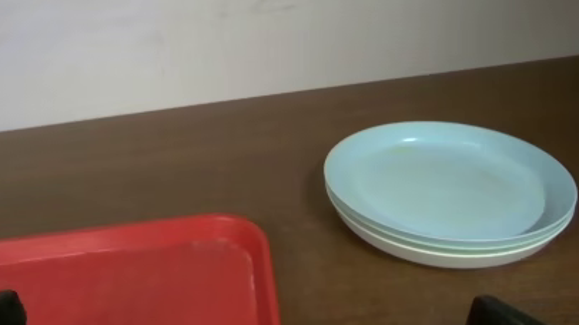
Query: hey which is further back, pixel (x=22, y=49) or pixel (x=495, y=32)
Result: pixel (x=495, y=32)
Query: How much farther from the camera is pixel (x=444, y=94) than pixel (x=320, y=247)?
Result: 23.2 centimeters
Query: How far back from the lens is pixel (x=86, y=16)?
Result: 54.6 centimeters
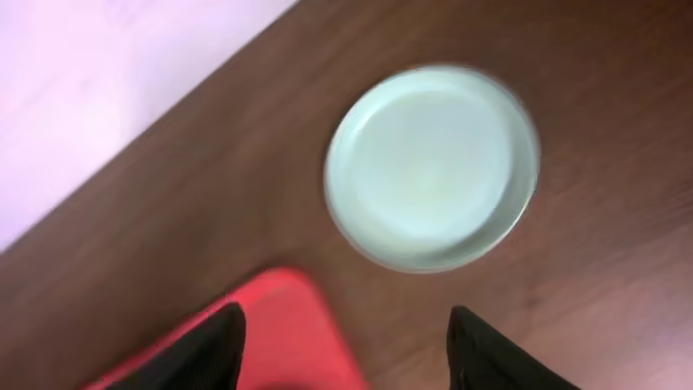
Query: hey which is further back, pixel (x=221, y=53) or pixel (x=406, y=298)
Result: pixel (x=221, y=53)
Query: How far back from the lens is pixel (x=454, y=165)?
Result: 32.4 centimeters
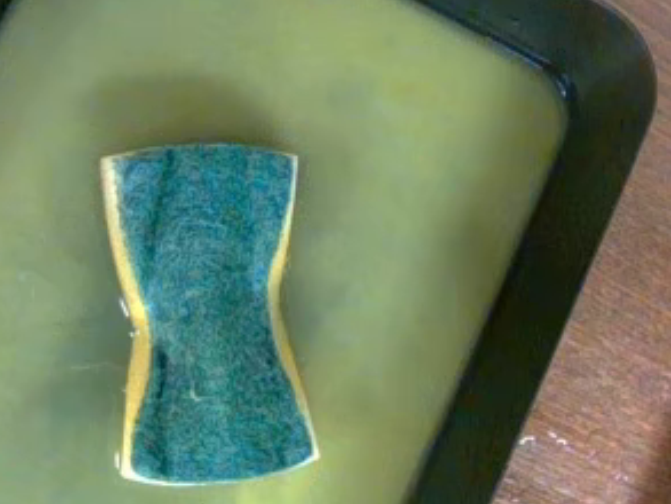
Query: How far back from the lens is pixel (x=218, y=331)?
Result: 19.7 centimeters
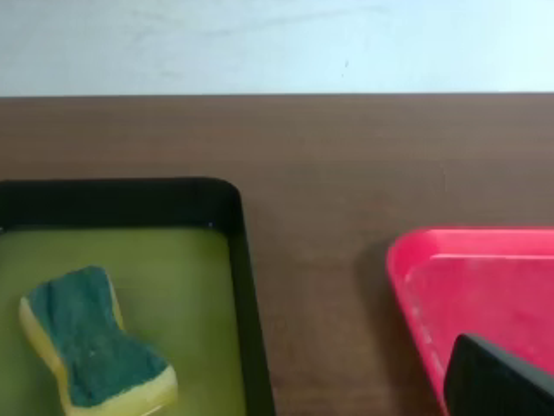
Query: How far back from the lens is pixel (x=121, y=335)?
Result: 28.1 centimeters
